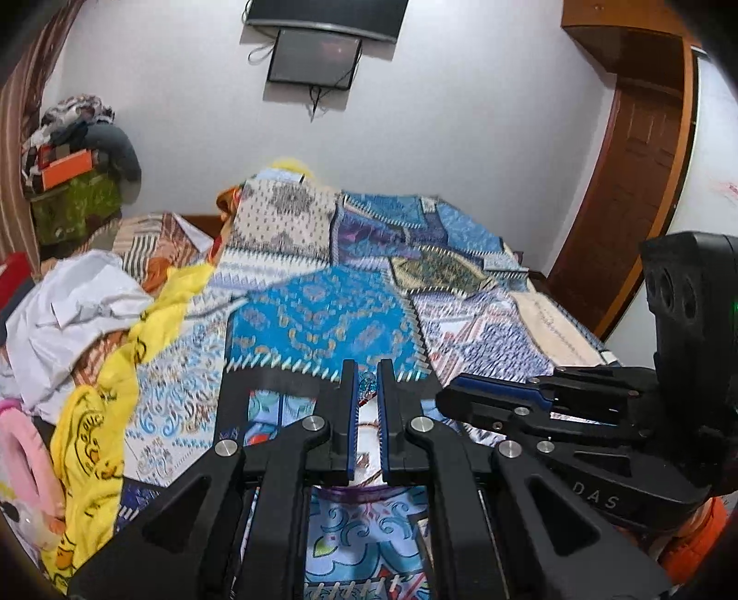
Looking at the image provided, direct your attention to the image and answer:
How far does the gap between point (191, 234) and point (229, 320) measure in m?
0.703

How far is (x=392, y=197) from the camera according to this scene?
890mm

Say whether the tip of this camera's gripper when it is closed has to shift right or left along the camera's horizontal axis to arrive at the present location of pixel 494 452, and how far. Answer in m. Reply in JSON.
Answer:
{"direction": "right", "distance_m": 0.035}

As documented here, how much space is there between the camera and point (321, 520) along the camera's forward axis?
152mm

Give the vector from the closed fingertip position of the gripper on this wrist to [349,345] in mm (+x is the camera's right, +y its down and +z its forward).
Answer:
(-22, 18, 179)

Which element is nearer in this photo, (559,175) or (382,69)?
(382,69)

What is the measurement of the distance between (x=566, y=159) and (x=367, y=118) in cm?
148.8

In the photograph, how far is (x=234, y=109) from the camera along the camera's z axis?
41.03 inches

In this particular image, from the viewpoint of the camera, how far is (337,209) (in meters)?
0.657

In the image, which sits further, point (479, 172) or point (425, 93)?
point (479, 172)

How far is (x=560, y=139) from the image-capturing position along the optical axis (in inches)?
56.16

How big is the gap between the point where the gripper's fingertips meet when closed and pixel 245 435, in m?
0.139

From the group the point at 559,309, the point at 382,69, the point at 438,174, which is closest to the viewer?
the point at 559,309

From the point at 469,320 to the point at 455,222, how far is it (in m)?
0.536

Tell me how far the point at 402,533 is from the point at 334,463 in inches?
5.97

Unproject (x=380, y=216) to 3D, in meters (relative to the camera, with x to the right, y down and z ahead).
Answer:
(0.030, -0.228, 0.775)

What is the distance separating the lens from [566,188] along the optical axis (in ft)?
5.501

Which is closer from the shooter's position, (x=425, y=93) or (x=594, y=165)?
(x=425, y=93)

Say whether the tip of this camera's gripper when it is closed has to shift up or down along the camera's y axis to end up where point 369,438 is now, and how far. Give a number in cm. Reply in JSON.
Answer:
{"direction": "down", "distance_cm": 7.6}

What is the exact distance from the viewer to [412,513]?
0.553 ft

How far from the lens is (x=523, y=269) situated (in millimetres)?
678

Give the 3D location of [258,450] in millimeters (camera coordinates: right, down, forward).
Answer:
(-33, 44, 69)

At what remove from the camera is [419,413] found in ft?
0.286

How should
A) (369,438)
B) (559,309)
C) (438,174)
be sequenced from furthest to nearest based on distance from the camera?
(438,174), (559,309), (369,438)

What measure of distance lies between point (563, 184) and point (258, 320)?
7.475ft

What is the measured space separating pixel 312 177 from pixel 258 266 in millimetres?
1029

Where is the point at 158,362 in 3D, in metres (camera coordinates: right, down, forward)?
(-0.220, 0.067, 0.229)
